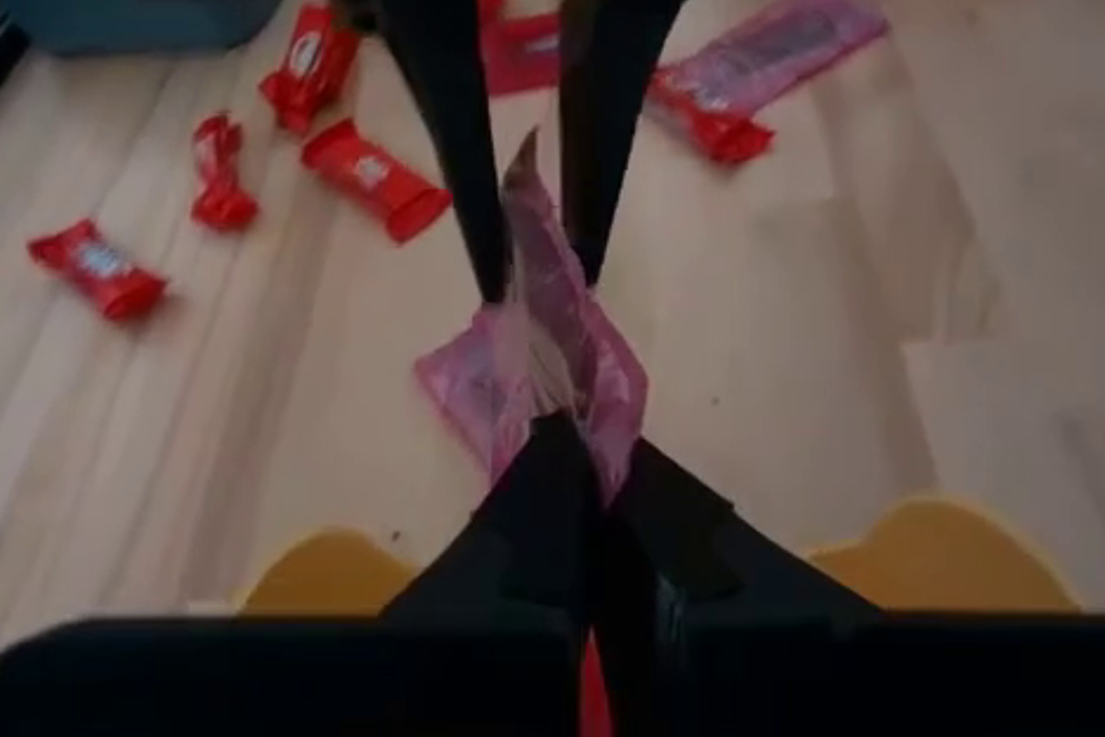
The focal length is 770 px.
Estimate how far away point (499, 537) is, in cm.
6.9
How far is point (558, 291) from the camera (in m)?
0.111
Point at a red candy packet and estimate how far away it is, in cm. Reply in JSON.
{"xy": [305, 86], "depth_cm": 43.5}
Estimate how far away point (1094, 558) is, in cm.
24.4
